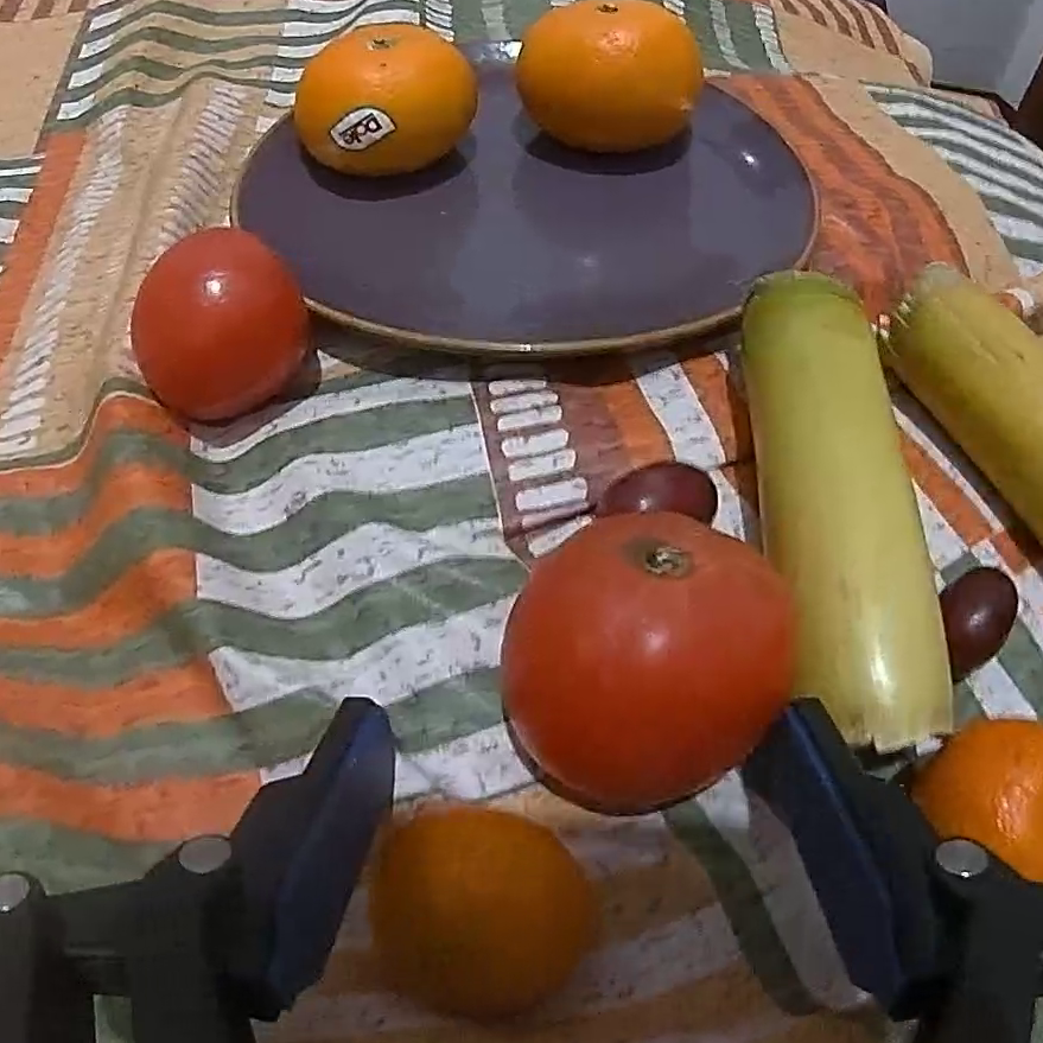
### How wide do my fingers need to spread to hold the tomato near [650, 635]?
1.9 inches.

### What's the straight distance from the tomato near [650, 635] over to the small orange near [1006, 784]?
2.7 inches.

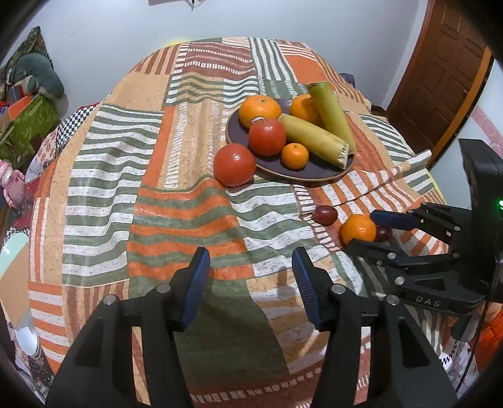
### How wide do my fingers need to spread to hold the red tomato near [234, 166]?
1.7 inches.

### What's the straight distance from the red tomato near [234, 166] over to the cloth near [129, 199]?
4.8 inches.

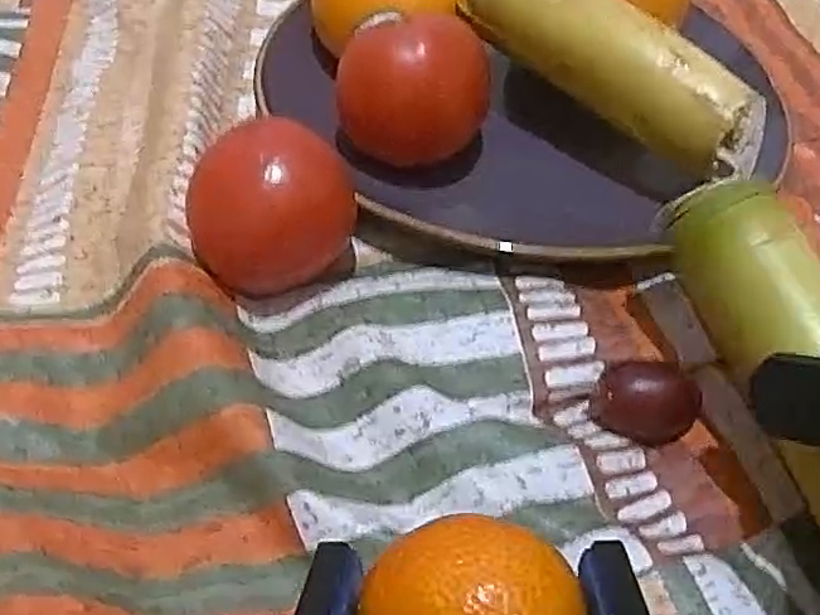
### What's the straight distance from the dark plate near [547, 183] over to the red tomato near [267, 194]?
3.9 inches.

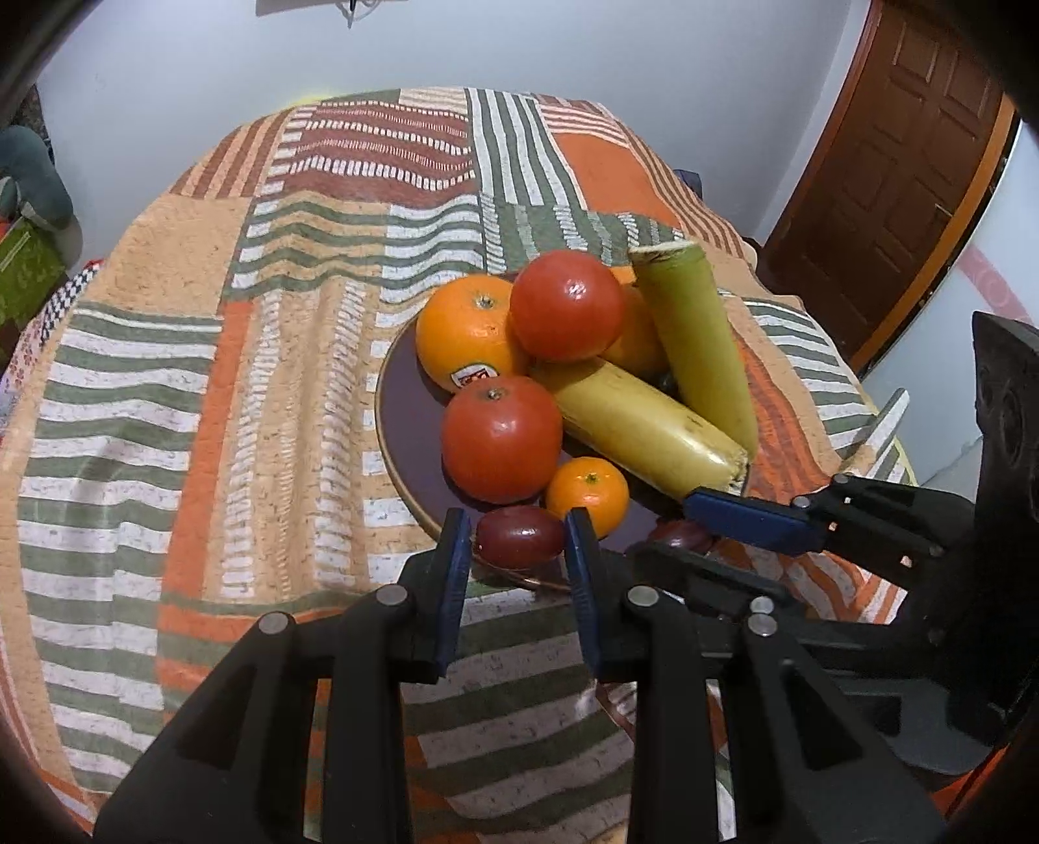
### What's the straight distance from the shiny red tomato near [568, 300] over to the striped patchwork cloth near [193, 467]?
7.7 inches.

